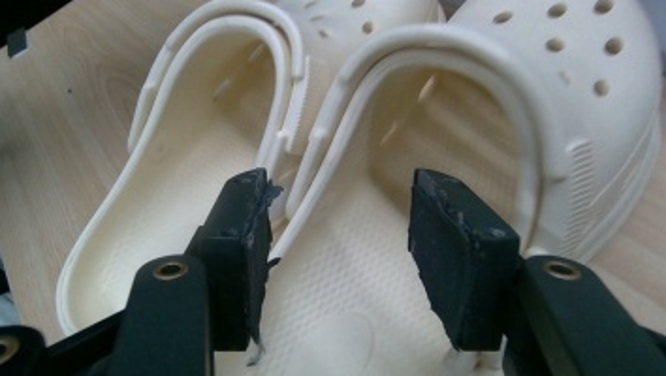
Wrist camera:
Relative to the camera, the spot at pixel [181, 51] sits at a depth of 7.0 in.
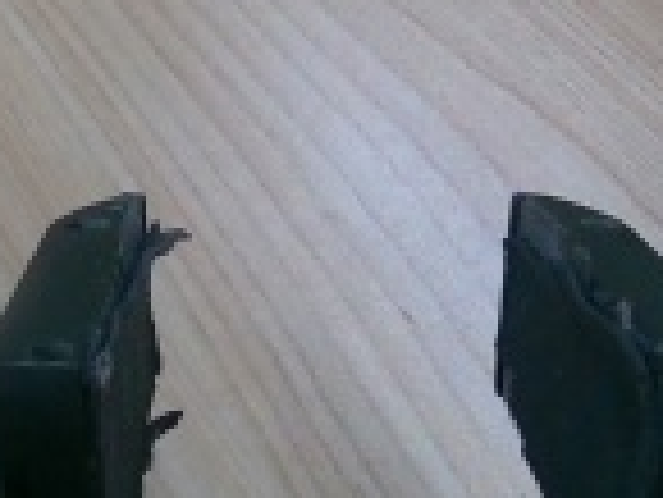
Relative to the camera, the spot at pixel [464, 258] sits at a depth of 7.3 in.
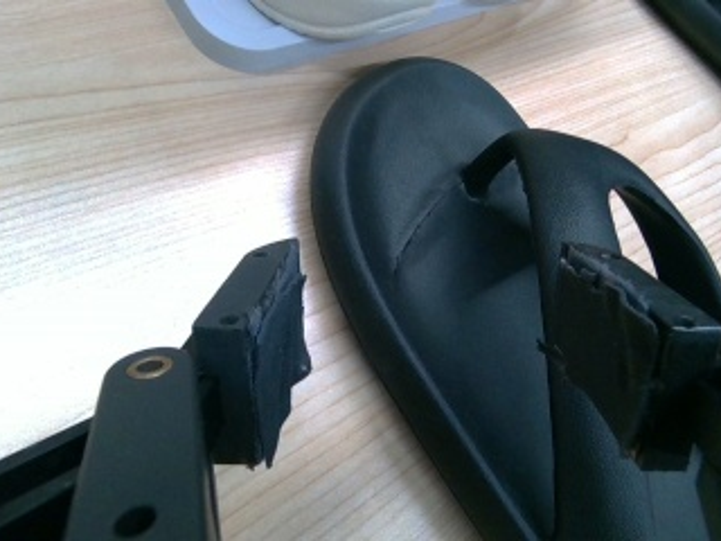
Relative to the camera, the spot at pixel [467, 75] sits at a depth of 7.9 in.
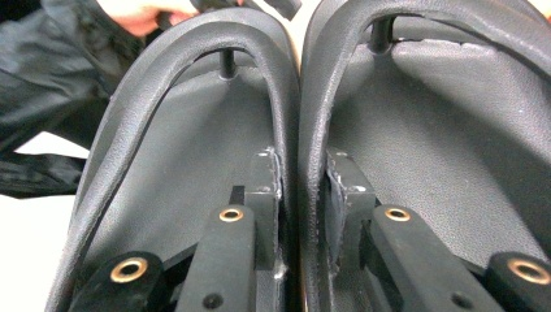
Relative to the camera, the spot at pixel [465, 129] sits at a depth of 6.4 in.
